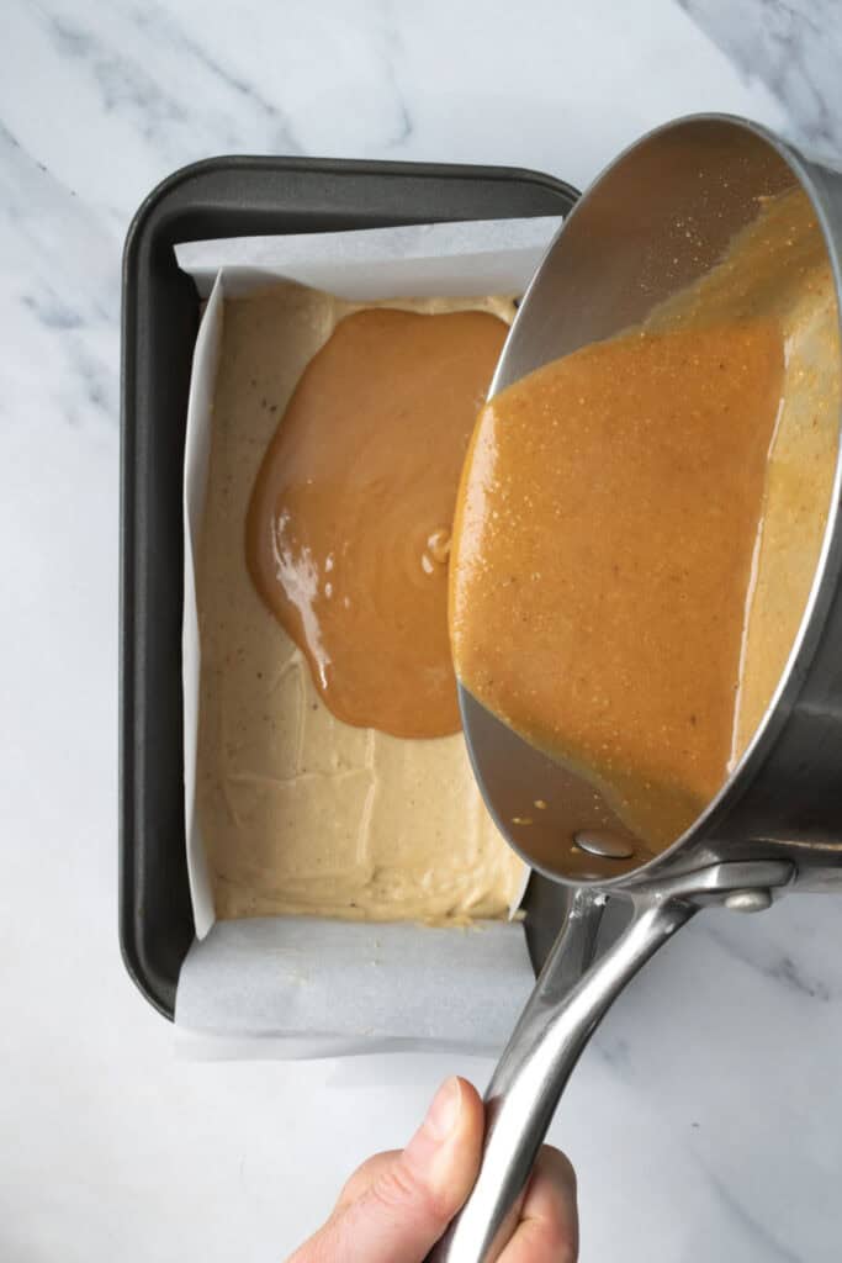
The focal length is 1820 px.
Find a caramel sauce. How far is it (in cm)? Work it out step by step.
Location: (621, 561)
Endpoints: (572, 826), (644, 329)
Size in the image = √((644 - 572)² + (826 - 329)²) = 502 px
Physical size ≈ 12.4 cm
Distance = focal length · physical size / size in the image = 1820 · 12.4 / 502 = 45.0 cm
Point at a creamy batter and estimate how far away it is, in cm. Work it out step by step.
Location: (273, 714)
Endpoints: (227, 305), (359, 915)
Size in the image = √((359 - 227)² + (915 - 305)²) = 624 px
Physical size ≈ 18.6 cm
Distance = focal length · physical size / size in the image = 1820 · 18.6 / 624 = 54.2 cm
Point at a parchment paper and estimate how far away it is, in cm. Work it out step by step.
Location: (308, 951)
Endpoints: (339, 1052), (347, 238)
Size in the image = √((347 - 339)² + (1052 - 238)²) = 814 px
Physical size ≈ 23.1 cm
Distance = focal length · physical size / size in the image = 1820 · 23.1 / 814 = 51.6 cm
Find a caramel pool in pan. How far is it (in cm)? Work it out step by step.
Location: (375, 510)
Endpoints: (353, 722), (393, 312)
Size in the image = √((393 - 353)² + (722 - 312)²) = 412 px
Physical size ≈ 12.1 cm
Distance = focal length · physical size / size in the image = 1820 · 12.1 / 412 = 53.5 cm
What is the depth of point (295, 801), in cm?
54.2
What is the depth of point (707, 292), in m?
0.453
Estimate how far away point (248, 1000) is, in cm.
51.4
